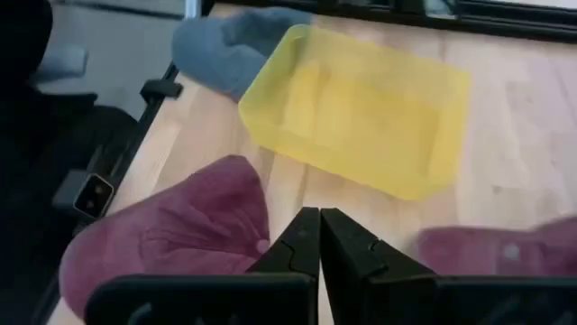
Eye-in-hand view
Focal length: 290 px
Q: If the camera stays put, does the maroon hat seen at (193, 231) need to go right or left to end up horizontally centred?
A: Right
Q: For a robot that picked up the yellow bin seen at (352, 105), which way would it carry it to reach the maroon hat, left or right in the frame?
A: Left
Q: Does the yellow bin seen at (352, 105) measure wider than 50 centimetres?
A: No
